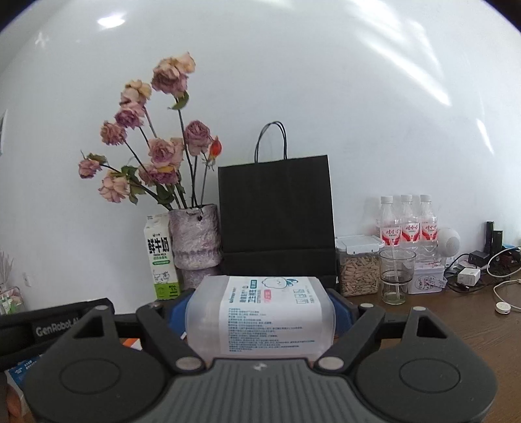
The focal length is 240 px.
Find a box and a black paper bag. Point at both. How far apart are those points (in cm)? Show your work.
Box: at (427, 278), depth ~ 45.8 cm
Black paper bag: at (277, 229), depth ~ 52.5 cm
Gap in the image plane ~ 36.7 cm
Depth gap = 52.5 - 45.8 = 6.7 cm
Straight-line distance = sqrt(gap in the image plane**2 + depth gap**2) = sqrt(36.7**2 + 6.7**2) = 37.3 cm
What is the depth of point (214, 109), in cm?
59.6
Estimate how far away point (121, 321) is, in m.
0.080
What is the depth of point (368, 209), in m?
0.587
